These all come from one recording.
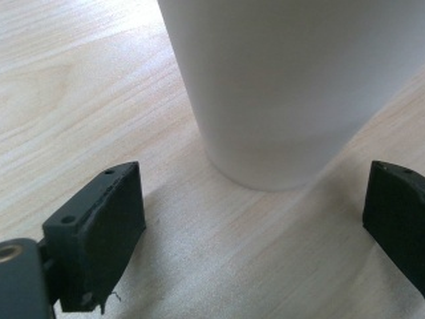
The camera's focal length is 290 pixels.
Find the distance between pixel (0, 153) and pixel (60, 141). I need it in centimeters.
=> 2.4cm
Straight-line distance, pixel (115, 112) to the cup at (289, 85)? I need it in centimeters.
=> 9.8cm
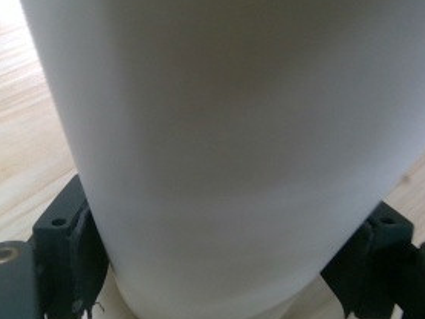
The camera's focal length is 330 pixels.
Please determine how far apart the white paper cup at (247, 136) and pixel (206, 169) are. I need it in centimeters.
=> 0.7cm
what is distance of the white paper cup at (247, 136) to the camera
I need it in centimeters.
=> 3.9cm
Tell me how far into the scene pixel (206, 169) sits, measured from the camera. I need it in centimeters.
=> 4.2cm
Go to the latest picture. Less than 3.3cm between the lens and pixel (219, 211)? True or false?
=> false
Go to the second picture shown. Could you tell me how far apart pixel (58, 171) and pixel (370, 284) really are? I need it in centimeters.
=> 10.7cm
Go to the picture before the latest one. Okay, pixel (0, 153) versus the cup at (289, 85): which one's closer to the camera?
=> the cup at (289, 85)
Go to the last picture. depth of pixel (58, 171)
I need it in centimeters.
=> 12.2cm
